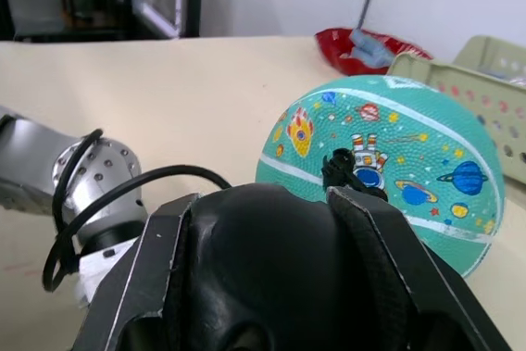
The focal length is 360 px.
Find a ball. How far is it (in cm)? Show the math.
Location: (419, 146)
Opposite edges: (288, 108), (503, 207)
Size in pixels = √((503 − 288)² + (207 − 108)²) = 237 px
Real size ≈ 14.8 cm
Distance = focal length × real size ÷ size in pixels = 360 × 14.8 ÷ 237 = 22.5 cm
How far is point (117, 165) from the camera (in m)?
0.247
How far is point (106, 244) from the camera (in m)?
0.223
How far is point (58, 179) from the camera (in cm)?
23.6
